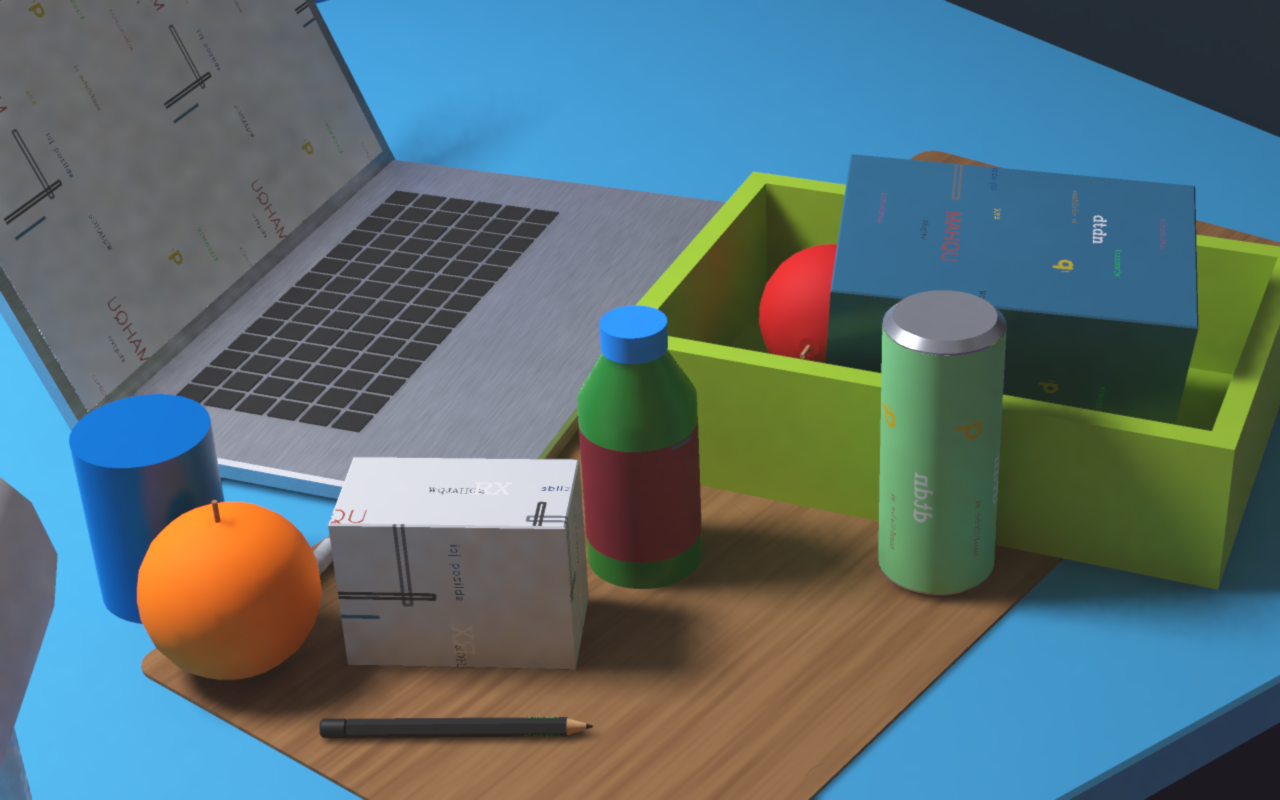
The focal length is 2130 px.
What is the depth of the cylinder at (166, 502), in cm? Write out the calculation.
True span ≈ 6.1 cm
Edges: (86, 520), (222, 491)
Apparent span = √((222 − 86)² + (520 − 491)²) = 139 px
Distance = focal length × true span / apparent span = 2130 × 6.1 / 139 = 93.5 cm
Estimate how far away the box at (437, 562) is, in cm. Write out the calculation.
True span ≈ 11.1 cm
Edges: (333, 561), (586, 564)
Apparent span = √((586 − 333)² + (564 − 561)²) = 253 px
Distance = focal length × true span / apparent span = 2130 × 11.1 / 253 = 93.5 cm
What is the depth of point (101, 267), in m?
1.131
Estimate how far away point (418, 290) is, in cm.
121.7
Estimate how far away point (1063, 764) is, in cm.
87.1
